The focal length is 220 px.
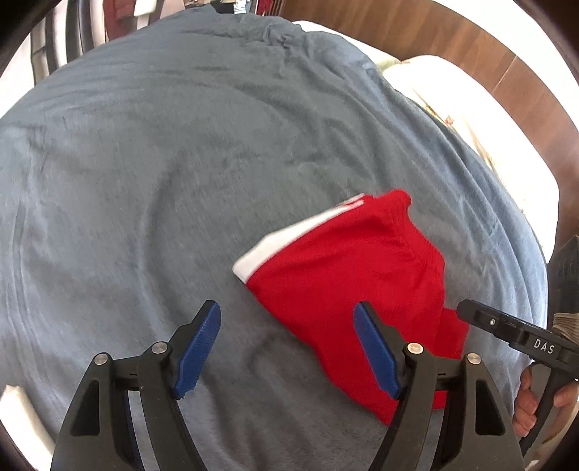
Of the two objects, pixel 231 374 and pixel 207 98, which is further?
pixel 207 98

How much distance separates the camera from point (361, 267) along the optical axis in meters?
0.146

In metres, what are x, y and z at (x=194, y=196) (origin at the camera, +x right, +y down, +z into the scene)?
(-0.083, -0.044, 0.183)

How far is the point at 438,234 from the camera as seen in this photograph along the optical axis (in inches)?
8.70

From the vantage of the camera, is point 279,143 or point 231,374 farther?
point 279,143

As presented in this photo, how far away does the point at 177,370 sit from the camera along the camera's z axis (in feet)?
0.201

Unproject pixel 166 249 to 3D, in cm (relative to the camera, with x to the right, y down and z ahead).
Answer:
(-9.5, 0.3, 15.6)

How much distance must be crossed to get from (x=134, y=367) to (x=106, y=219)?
6.17 inches

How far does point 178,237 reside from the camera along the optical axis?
0.163m

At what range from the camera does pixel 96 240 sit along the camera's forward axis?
0.467 feet

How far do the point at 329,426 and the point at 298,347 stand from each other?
0.225 feet

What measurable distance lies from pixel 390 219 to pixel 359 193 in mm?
79

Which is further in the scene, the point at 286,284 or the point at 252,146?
the point at 252,146

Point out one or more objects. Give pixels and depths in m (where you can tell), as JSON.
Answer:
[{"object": "wooden headboard", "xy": [415, 32]}, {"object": "grey-blue blanket", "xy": [180, 163], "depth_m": 0.196}, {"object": "red pants", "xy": [347, 275]}]

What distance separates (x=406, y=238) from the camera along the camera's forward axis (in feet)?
0.509

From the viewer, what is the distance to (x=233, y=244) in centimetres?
17.1

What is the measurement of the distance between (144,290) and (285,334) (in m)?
0.109

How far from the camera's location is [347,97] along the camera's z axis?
1.012ft
